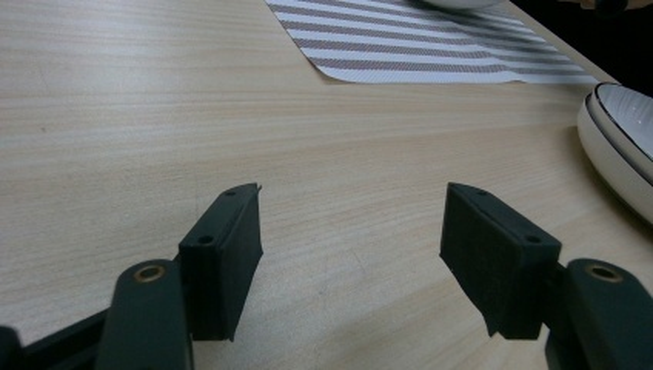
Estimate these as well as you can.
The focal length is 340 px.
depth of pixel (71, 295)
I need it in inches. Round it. 4 inches.
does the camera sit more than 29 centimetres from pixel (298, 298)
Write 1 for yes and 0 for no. 0
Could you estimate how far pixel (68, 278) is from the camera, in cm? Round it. 10 centimetres.
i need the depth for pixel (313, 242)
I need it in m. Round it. 0.13 metres.
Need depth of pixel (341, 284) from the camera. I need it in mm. 125 millimetres.
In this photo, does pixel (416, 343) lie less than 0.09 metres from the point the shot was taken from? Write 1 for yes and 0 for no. 0
